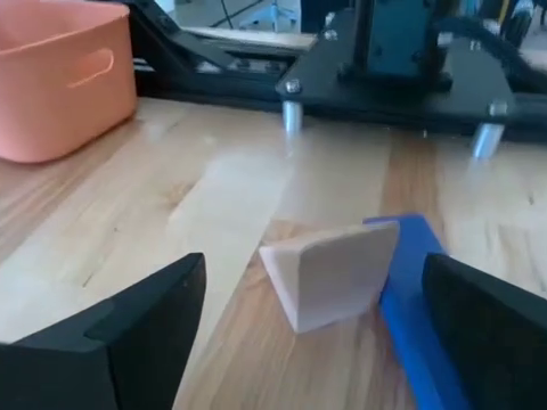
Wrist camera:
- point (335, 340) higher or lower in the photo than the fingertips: Lower.
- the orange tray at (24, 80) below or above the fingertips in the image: Above.
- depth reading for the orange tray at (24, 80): 18.3 cm.
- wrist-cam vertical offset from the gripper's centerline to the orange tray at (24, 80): 5.1 cm up.
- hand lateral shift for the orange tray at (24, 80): 13.9 cm left.
